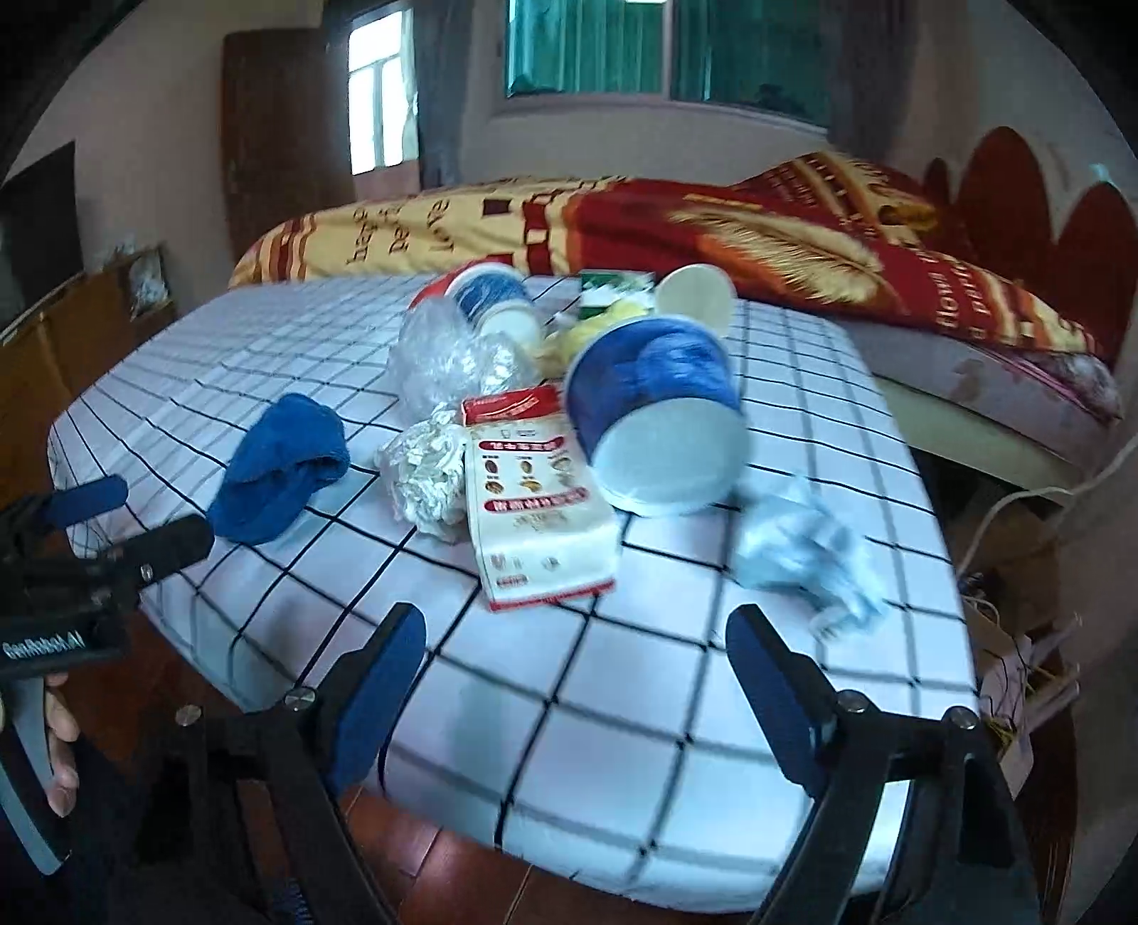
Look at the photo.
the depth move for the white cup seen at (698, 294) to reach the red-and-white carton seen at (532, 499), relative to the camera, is closer
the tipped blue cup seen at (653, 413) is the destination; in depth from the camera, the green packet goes closer
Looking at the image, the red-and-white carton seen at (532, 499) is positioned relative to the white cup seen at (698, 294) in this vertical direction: down.
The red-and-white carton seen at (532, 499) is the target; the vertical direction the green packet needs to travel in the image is down.
